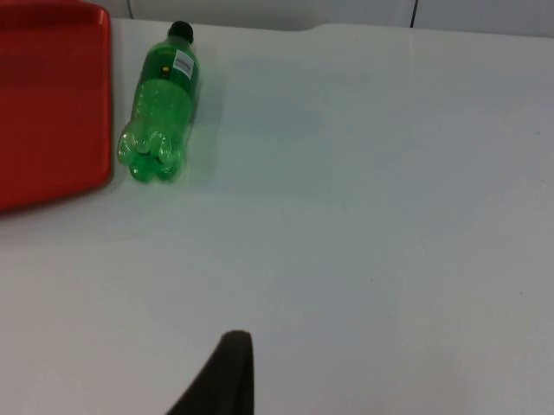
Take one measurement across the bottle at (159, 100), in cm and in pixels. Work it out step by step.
True size: about 5.9 cm
Edge pixels: (134, 96), (193, 107)
Apparent size = sqrt((193 - 134)^2 + (107 - 96)^2) = 60 px
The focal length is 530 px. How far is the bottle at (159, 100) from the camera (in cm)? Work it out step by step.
Distance from the camera = focal length * true size / apparent size = 530 * 5.9 / 60 = 52.1 cm
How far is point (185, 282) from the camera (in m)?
0.45
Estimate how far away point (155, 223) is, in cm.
49.2
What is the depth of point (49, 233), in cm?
48.6
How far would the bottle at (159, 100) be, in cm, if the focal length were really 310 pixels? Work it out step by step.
Distance from the camera = focal length * true size / apparent size = 310 * 5.9 / 60 = 30.5 cm
